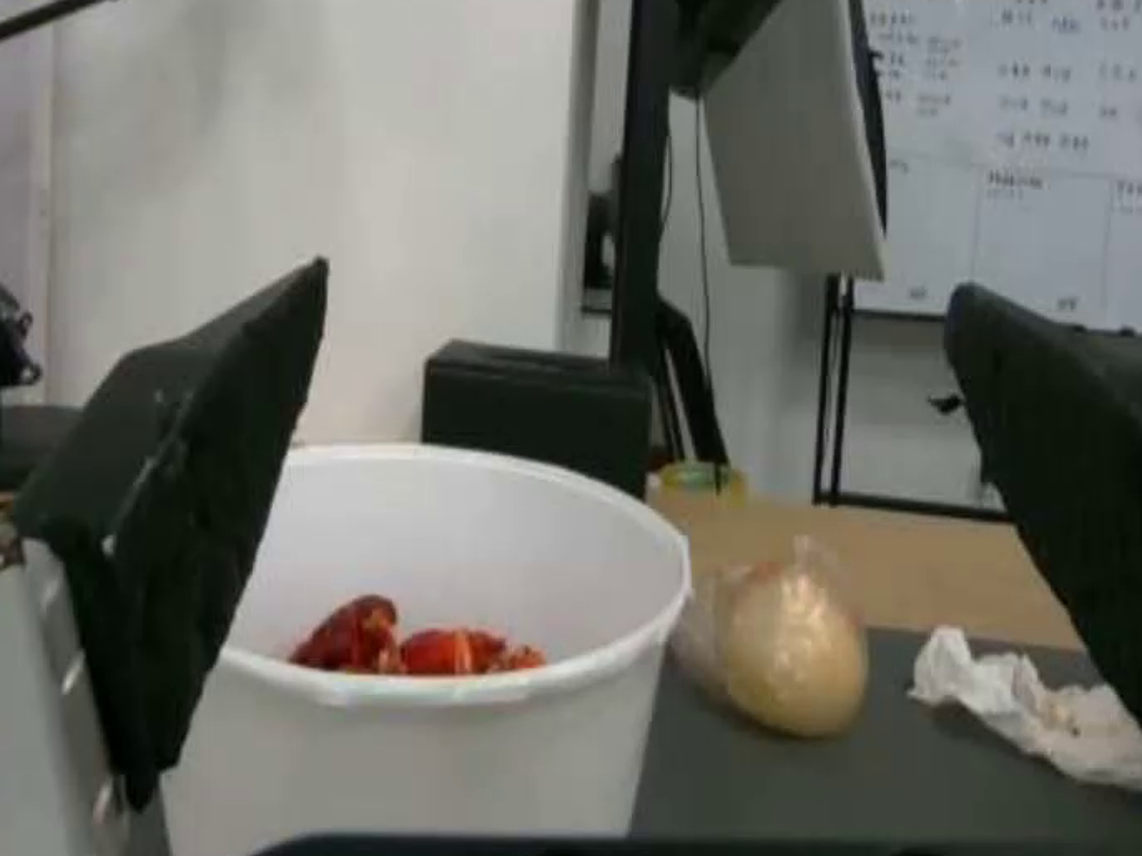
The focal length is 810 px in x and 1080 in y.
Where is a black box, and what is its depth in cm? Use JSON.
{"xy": [569, 411], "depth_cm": 69.8}
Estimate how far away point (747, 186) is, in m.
2.03
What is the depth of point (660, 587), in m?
0.36
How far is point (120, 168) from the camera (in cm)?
84.2
